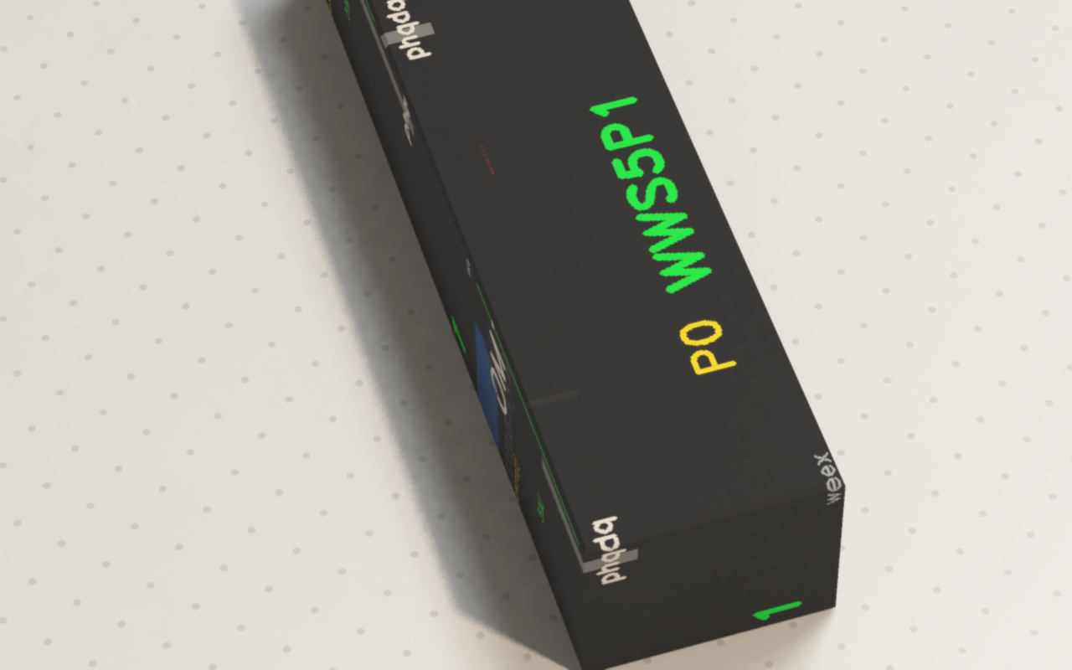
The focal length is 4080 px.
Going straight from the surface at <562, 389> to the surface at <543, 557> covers 0.038 metres.
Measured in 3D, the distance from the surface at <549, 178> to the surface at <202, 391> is 0.082 metres.
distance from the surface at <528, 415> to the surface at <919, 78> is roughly 0.147 metres
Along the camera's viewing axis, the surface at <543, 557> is 0.770 metres out.
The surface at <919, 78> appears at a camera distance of 0.850 metres.
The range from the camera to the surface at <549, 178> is 0.782 metres.
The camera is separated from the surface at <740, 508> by 0.734 metres.
